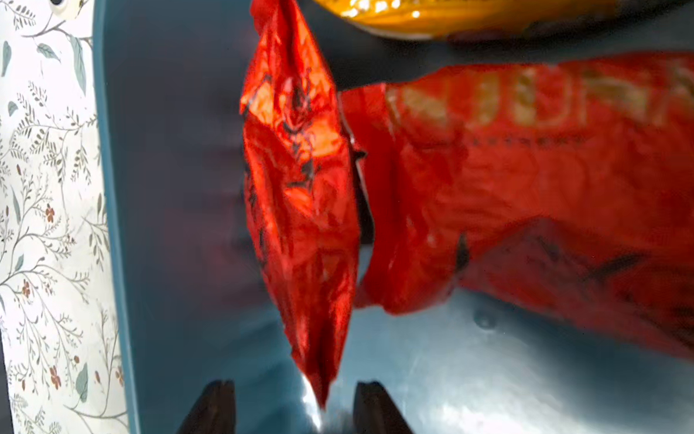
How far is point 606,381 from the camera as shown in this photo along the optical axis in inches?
4.34

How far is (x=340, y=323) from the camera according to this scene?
9.3 centimetres

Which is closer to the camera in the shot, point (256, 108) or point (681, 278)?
point (681, 278)

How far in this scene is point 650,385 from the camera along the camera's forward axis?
106 millimetres

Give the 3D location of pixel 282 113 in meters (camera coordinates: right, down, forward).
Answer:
(-0.016, -0.024, 0.094)

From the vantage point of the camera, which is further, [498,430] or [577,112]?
[498,430]

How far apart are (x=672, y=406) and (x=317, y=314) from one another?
0.271ft

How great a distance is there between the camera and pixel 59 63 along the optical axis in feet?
0.78

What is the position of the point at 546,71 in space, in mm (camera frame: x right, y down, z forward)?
(36, -25, 75)

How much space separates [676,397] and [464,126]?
0.255 ft

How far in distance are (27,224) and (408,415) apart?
0.33 meters

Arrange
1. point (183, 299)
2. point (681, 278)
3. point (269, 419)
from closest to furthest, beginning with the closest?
1. point (681, 278)
2. point (183, 299)
3. point (269, 419)

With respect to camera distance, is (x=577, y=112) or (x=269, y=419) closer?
(x=577, y=112)

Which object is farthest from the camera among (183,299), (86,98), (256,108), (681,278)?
(86,98)

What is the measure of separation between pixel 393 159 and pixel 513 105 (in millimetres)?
25

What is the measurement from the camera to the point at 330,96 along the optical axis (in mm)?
88

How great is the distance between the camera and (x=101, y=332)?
0.823ft

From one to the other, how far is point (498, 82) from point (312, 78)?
4.0cm

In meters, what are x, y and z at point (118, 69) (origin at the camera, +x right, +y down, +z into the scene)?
(-0.067, -0.040, 0.103)

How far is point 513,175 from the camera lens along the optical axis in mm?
76

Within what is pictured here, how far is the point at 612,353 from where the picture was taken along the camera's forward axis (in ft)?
0.35

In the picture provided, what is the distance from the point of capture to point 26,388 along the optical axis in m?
0.34
